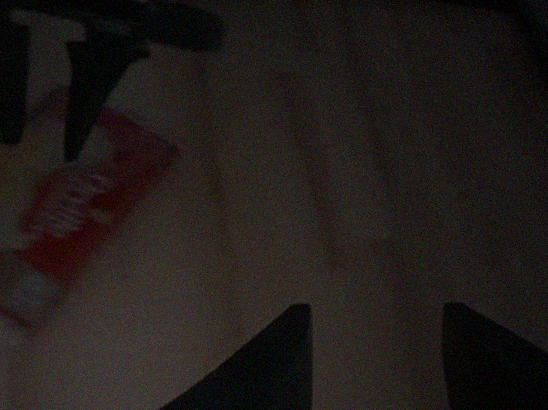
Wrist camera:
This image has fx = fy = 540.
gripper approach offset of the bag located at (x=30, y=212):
22.3 centimetres
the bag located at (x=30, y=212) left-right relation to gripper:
left
